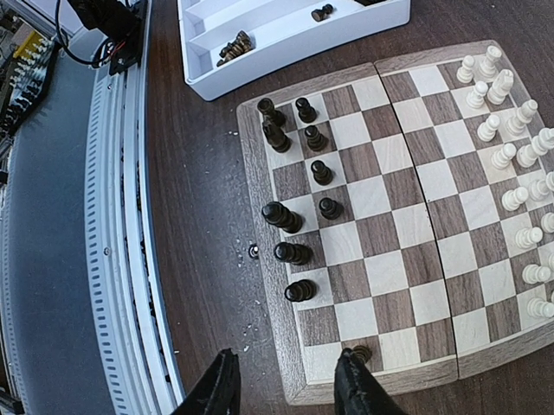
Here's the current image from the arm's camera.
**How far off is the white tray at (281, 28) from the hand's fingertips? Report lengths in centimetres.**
35.7 centimetres

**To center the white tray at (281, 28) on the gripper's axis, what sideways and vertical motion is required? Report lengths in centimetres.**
left: 0.2 centimetres and up: 16.0 centimetres

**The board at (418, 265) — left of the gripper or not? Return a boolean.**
false

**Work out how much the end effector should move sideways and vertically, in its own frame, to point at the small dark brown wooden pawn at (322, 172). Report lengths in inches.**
right: 1.1 inches and up: 0.8 inches

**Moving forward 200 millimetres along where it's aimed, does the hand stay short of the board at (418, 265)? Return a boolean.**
false

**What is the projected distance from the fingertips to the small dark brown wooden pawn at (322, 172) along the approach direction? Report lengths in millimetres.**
149 millimetres

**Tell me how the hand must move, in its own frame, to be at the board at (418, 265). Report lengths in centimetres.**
right: 10.2 centimetres, down: 3.7 centimetres and forward: 10.6 centimetres

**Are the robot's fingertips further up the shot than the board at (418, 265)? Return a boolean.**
false

